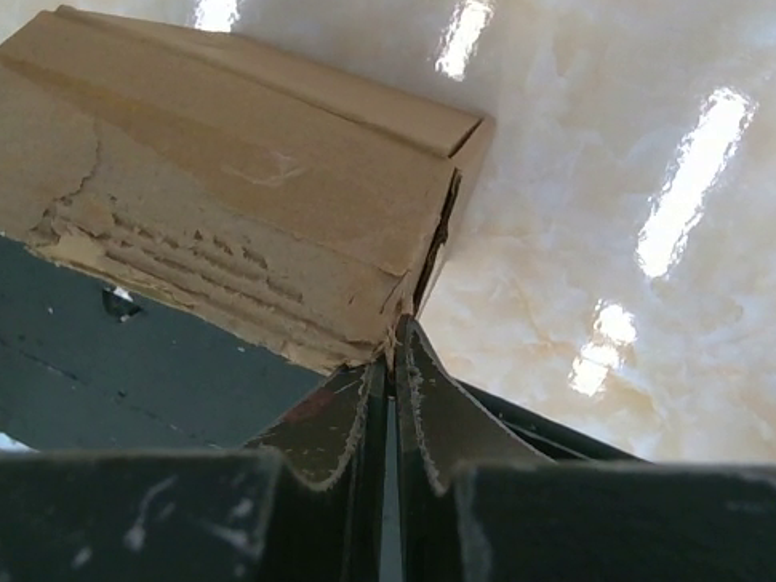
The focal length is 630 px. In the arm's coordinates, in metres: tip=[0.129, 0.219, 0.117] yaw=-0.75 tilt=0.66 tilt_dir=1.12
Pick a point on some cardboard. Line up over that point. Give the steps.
Cardboard: at (276, 194)
Going straight down, the gripper lands at: (457, 233)
Gap right in the image ≈ -0.020 m
Gap up in the image ≈ 0.035 m
Image right, in the arm's axes = (cos(yaw), sin(yaw)) = (cos(-0.75), sin(-0.75)) = (0.732, -0.682)
Image up, in the arm's axes = (-sin(yaw), cos(yaw)) = (0.682, 0.732)
Move = gap right * image right + gap up * image up = -0.020 * (0.732, -0.682) + 0.035 * (0.682, 0.732) = (0.009, 0.039) m
Target = tip + move = (0.129, 0.219) + (0.009, 0.039) = (0.138, 0.258) m
Distance to move = sqrt(0.009^2 + 0.039^2) = 0.040 m
Lined up already (within 0.02 m)? 0.040 >= 0.02, so no
